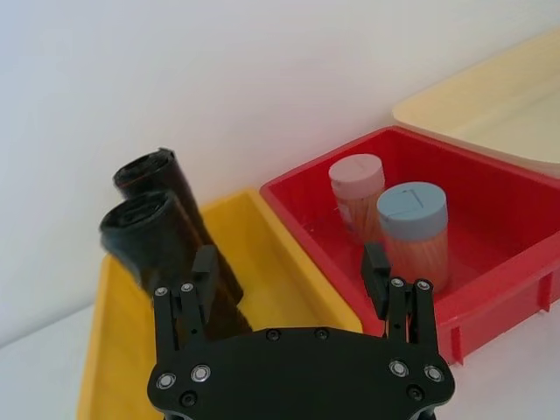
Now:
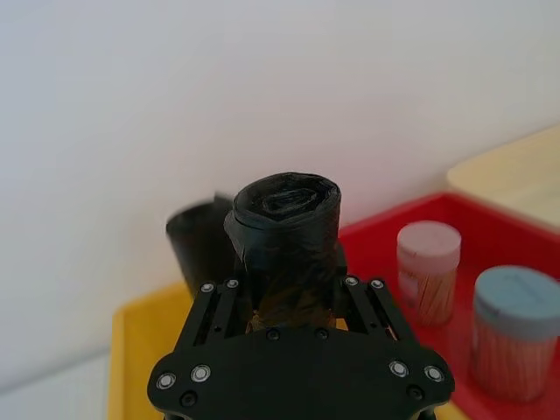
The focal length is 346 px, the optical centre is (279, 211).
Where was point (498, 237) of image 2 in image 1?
[430, 161]
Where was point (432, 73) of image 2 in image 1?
[360, 13]
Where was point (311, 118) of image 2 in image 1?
[246, 73]
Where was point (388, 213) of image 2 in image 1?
[335, 151]
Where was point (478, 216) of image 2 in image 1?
[414, 144]
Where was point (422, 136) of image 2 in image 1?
[363, 76]
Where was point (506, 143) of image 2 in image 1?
[458, 70]
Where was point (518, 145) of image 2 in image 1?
[471, 71]
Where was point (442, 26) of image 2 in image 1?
out of view
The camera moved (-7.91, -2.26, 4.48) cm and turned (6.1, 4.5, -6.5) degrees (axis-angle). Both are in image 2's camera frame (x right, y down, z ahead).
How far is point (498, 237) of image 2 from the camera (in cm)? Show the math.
In image 1: (430, 161)
Lens distortion: small
Without the rotation = (430, 161) rotated by (-6.1, -4.5, 6.5) degrees = (400, 214)
Parallax in x = 400 - 498 = -98 px
Pixels from centre = 400 - 279 = 121 px
Depth = (focal length · move right - pixels from centre · move ahead) / parallax = (346 · (-7.91) - 121 · 4.48) / (-98) = (-2736.86 - 542.08) / (-98) = -3278.94 / (-98) = 33.5 cm
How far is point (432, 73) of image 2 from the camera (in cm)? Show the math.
In image 1: (360, 13)
Lens distortion: small
Without the rotation = (360, 13) rotated by (-6.1, -4.5, 6.5) degrees = (347, 70)
Parallax in x = 347 - 432 = -85 px
Pixels from centre = 347 - 279 = 68 px
Depth = (focal length · move right - pixels from centre · move ahead) / parallax = (346 · (-7.91) - 68 · 4.48) / (-85) = (-2736.86 - 304.64) / (-85) = -3041.5 / (-85) = 35.8 cm
